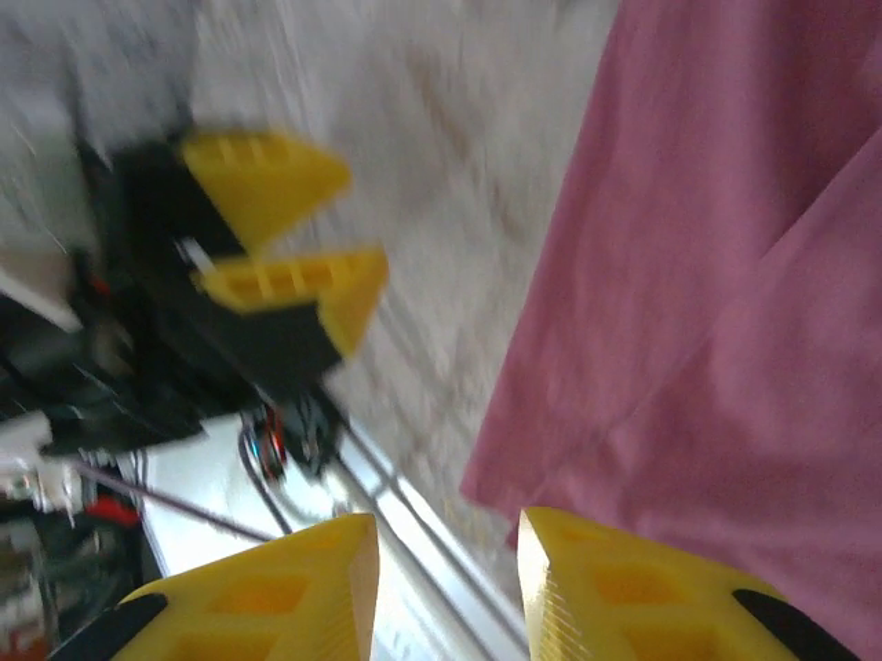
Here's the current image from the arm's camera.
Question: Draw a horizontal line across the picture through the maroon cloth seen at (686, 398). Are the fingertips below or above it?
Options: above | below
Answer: below

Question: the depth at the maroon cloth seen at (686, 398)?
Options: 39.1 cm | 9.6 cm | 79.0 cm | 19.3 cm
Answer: 19.3 cm

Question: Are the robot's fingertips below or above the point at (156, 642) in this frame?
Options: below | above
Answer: above

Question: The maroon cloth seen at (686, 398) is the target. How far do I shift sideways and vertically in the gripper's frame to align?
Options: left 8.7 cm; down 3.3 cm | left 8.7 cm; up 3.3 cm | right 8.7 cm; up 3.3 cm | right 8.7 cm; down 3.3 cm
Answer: right 8.7 cm; down 3.3 cm

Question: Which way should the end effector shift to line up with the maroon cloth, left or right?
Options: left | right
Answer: right

